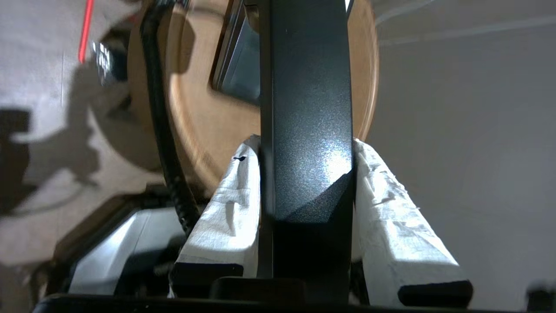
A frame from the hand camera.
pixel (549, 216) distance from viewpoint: 0.665 m
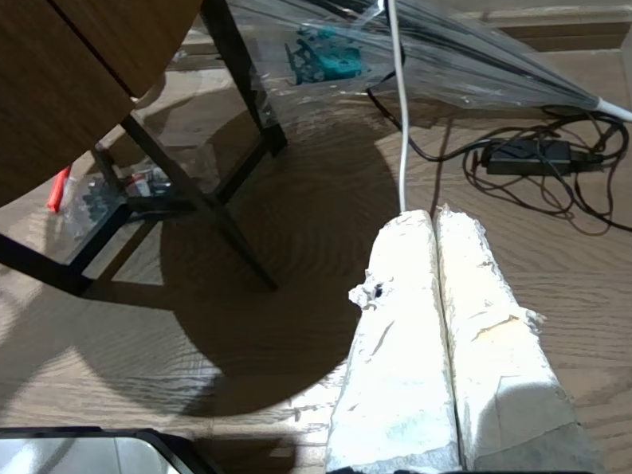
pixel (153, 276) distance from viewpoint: 0.751 m
